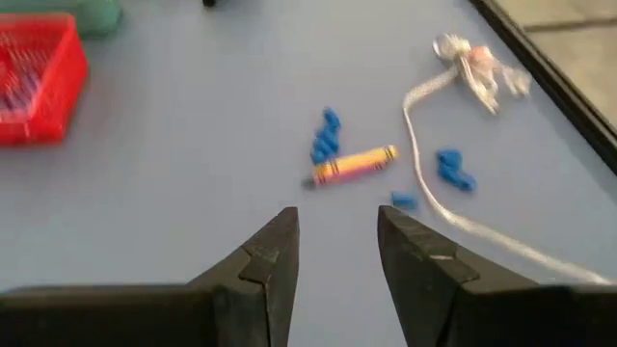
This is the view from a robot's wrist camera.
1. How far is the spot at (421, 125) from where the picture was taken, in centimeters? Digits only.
35.7
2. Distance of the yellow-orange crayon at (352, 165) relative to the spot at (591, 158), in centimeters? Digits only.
26.6
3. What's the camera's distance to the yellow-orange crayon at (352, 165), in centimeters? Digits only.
31.5
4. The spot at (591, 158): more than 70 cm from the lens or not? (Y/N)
N.
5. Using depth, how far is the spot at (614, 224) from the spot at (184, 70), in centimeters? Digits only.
49.3
